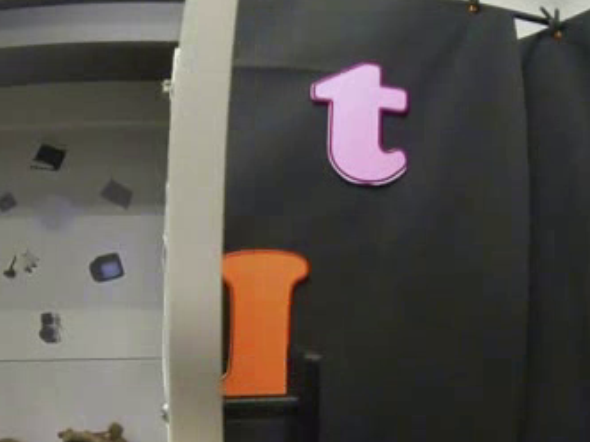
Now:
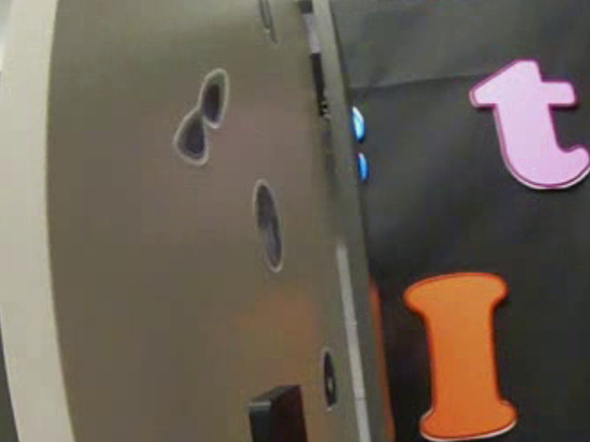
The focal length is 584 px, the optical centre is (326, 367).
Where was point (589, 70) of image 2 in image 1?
[426, 82]
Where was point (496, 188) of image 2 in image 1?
[315, 176]
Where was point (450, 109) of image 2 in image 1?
[288, 98]
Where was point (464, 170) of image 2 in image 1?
[288, 156]
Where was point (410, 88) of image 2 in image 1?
[256, 72]
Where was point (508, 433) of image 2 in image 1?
[294, 400]
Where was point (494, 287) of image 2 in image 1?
[298, 267]
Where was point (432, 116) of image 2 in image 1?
[269, 102]
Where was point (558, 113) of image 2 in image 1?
[387, 117]
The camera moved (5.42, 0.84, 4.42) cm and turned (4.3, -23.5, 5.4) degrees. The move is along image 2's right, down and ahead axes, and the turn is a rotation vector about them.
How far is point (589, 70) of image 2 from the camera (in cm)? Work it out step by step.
Match in image 1: (426, 82)
Lens distortion: too large to triangulate
Estimated depth ~ 69.4 cm
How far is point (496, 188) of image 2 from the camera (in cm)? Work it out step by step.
Match in image 1: (315, 176)
Lens distortion: too large to triangulate
Estimated depth ~ 73.5 cm
